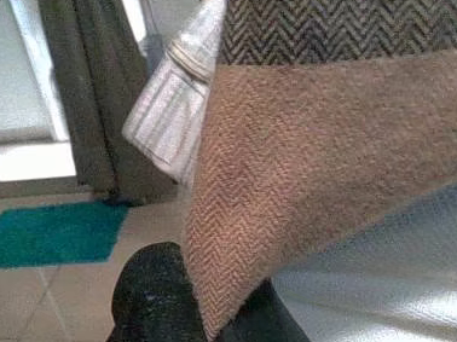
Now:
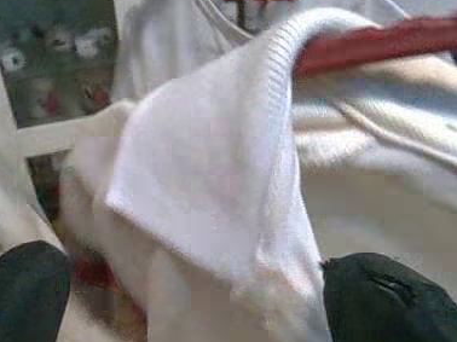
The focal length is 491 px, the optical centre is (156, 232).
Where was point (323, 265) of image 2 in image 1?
out of view
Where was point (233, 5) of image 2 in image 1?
out of view
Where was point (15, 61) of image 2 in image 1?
hidden
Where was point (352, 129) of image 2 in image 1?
out of view
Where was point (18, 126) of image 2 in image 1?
hidden
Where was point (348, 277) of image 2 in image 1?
on the gripper
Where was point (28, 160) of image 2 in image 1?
hidden
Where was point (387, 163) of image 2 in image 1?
out of view
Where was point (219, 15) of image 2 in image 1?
out of view
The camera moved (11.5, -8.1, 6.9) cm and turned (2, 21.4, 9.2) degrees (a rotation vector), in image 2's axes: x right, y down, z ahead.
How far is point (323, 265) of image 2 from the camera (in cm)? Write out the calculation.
In image 1: out of view, so can't triangulate
Depth by eye ~ 9.8 cm
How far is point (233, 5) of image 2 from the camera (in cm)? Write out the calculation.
In image 1: out of view, so can't triangulate
Depth by eye ~ 49.4 cm
